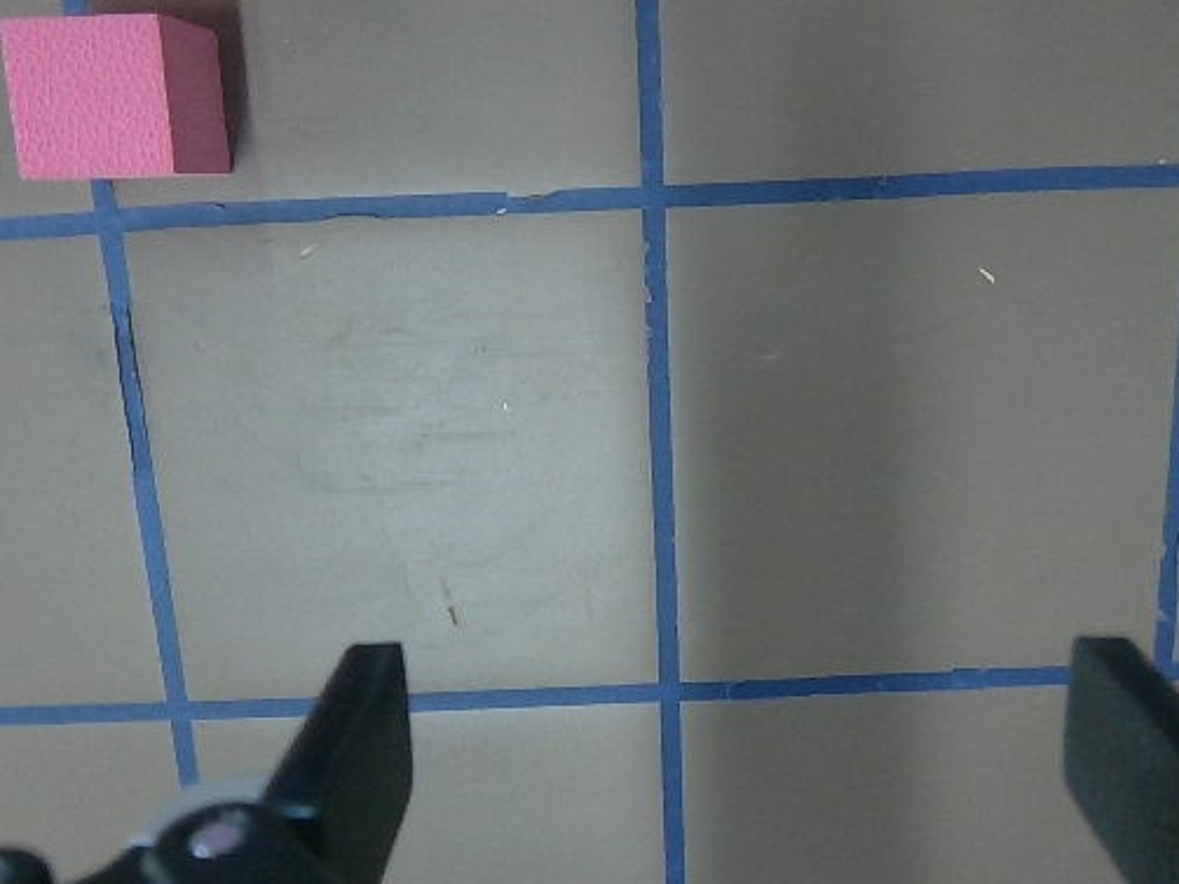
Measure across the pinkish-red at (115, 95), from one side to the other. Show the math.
Real span ≈ 6.0 cm
Edge pixels: (112, 15), (120, 179)
Span in the image = √((120 − 112)² + (179 − 15)²) = 164 px
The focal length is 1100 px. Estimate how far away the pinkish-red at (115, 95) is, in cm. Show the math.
Distance = focal length × real span ÷ span in the image = 1100 × 6.0 ÷ 164 = 40.2 cm
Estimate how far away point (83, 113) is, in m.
0.415
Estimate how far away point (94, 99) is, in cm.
41.4
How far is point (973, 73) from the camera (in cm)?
47.0
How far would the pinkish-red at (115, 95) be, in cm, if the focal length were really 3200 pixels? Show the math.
Distance = focal length × real span ÷ span in the image = 3200 × 6.0 ÷ 164 = 117.1 cm
